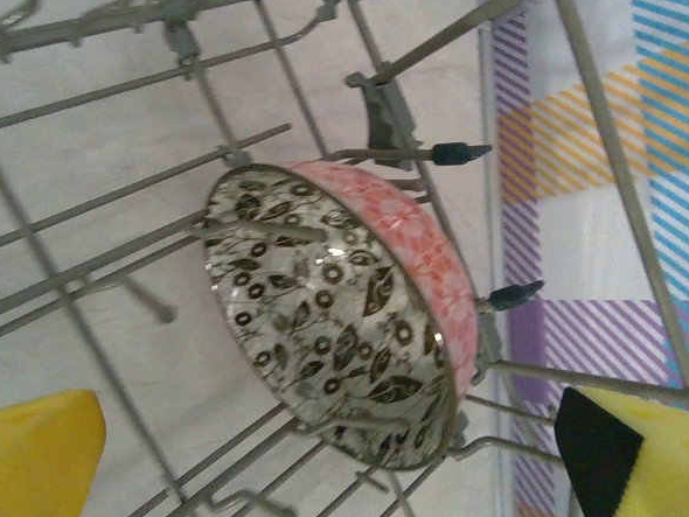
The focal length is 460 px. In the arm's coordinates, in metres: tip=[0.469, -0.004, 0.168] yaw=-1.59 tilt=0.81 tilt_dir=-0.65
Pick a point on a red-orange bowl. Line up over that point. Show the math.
Red-orange bowl: pixel (341, 309)
Where the gripper would land: (165, 360)
Gap right in the picture ≈ 0.066 m
Gap up in the picture ≈ 0.022 m
Picture right, in the arm's axes = (cos(yaw), sin(yaw)) = (cos(-1.59), sin(-1.59)) = (-0.019, -1.000)
Picture up, in the arm's axes = (-sin(yaw), cos(yaw)) = (1.000, -0.019)
Move = gap right × picture right + gap up × picture up = 0.066 × (-0.019, -1.000) + 0.022 × (1.000, -0.019) = (0.021, -0.066) m
Goal = tip + move = (0.469, -0.004) + (0.021, -0.066) = (0.490, -0.070) m
Distance to move = √(0.021² + (-0.066)²) = 0.069 m
Lined up before the move (within 0.02 m)? 0.069 ≥ 0.02, so no
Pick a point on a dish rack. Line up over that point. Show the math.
Dish rack: pixel (382, 99)
Where the gripper would land: (165, 360)
Gap right in the picture ≈ 0.067 m
Gap up in the picture ≈ 0.112 m
Picture right, in the arm's axes = (cos(yaw), sin(yaw)) = (cos(-1.59), sin(-1.59)) = (-0.019, -1.000)
Picture up, in the arm's axes = (-sin(yaw), cos(yaw)) = (1.000, -0.019)
Move = gap right × picture right + gap up × picture up = 0.067 × (-0.019, -1.000) + 0.112 × (1.000, -0.019) = (0.111, -0.069) m
Goal = tip + move = (0.469, -0.004) + (0.111, -0.069) = (0.580, -0.073) m
Distance to move = √(0.111² + (-0.069)²) = 0.131 m
Lined up before the move (within 0.02 m)? 0.131 ≥ 0.02, so no
